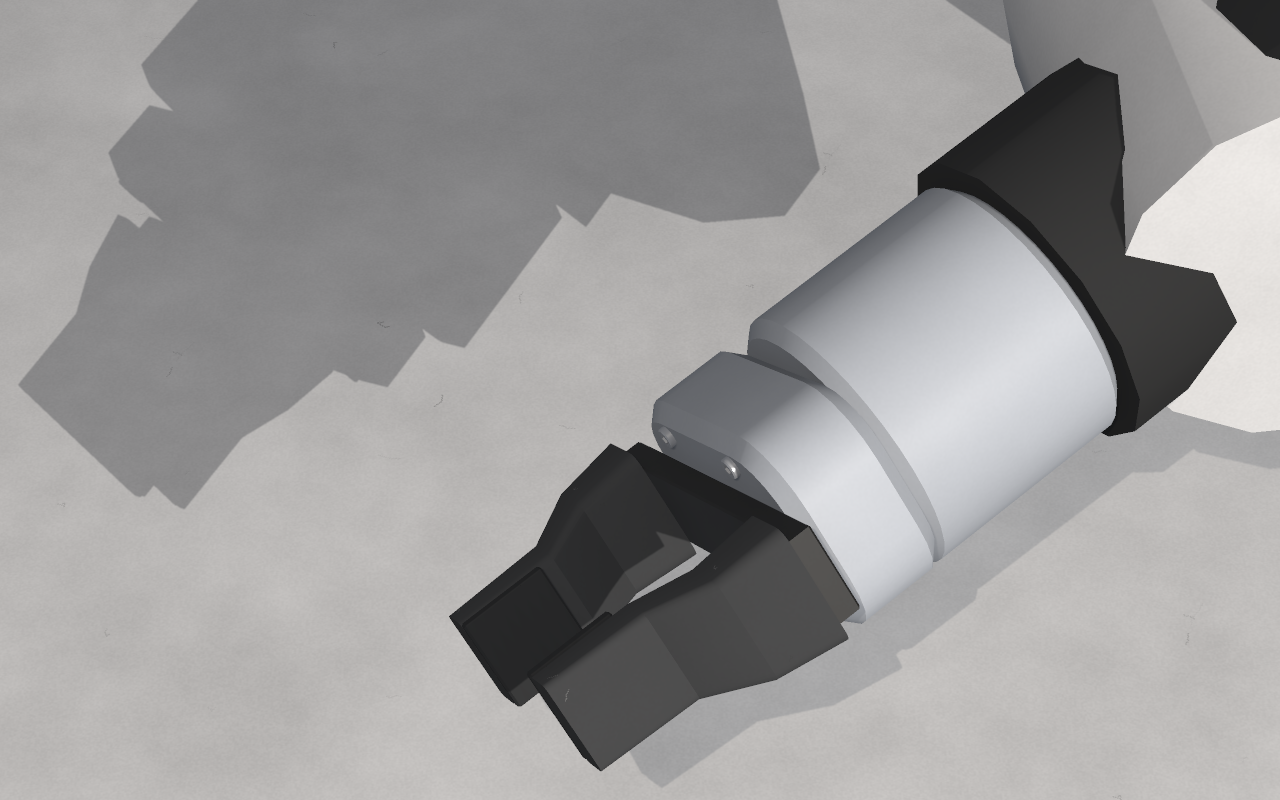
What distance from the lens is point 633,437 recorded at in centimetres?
84.6

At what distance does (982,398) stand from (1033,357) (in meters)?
0.014

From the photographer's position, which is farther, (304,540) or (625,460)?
(304,540)

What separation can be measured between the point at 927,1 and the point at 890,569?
15.28 inches

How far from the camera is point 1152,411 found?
666 millimetres

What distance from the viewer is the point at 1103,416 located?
658 millimetres

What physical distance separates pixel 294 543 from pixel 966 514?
0.769 feet

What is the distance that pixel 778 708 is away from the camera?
30.58 inches

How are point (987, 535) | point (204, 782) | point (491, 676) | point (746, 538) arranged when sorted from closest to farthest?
point (746, 538) → point (491, 676) → point (204, 782) → point (987, 535)

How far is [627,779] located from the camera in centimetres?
76.1

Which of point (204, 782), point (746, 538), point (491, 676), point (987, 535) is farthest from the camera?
point (987, 535)

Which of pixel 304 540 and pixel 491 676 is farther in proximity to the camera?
pixel 304 540

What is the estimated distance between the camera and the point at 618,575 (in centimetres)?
68.2

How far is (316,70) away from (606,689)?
39.1cm

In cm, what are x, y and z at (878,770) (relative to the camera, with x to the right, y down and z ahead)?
(5.9, 9.1, 76.2)

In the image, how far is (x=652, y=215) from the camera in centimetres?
91.2

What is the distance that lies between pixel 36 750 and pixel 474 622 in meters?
0.163

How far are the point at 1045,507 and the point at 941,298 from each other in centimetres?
19.7

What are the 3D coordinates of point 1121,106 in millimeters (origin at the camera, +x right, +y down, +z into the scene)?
(101, -62, 653)

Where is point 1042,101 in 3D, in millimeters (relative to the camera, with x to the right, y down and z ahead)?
(86, -64, 665)

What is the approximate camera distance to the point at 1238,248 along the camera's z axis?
644mm

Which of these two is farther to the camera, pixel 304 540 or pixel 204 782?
pixel 304 540

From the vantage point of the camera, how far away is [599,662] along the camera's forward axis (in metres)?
0.617
